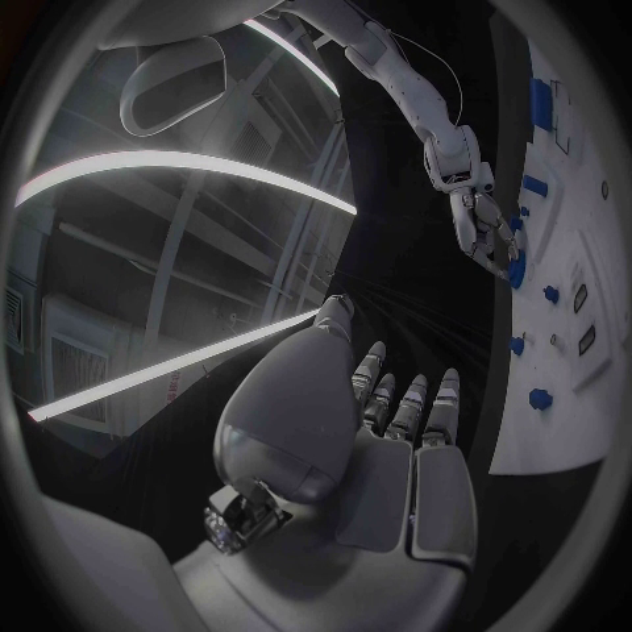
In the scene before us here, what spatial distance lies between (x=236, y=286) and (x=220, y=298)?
10.39 inches

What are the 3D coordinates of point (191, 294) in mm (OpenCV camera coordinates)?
(-1621, -224, 1951)

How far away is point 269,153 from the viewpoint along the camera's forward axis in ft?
7.349

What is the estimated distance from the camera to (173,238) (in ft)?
4.771

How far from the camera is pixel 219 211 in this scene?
1.939 m

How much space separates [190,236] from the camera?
5.689ft

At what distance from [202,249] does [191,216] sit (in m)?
0.354

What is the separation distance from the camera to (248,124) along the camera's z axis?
1827mm

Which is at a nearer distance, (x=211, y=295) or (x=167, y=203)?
(x=167, y=203)

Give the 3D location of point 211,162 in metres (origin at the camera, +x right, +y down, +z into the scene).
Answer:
(-0.807, -0.926, 1.022)

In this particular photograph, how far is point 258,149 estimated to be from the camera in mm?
2089

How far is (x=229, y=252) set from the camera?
2.183 metres

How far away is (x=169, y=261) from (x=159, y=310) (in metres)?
0.421

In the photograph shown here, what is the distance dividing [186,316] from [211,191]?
1.313 meters

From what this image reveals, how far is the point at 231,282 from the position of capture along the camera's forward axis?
7.585ft

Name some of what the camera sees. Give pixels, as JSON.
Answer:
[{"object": "board", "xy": [558, 395]}]
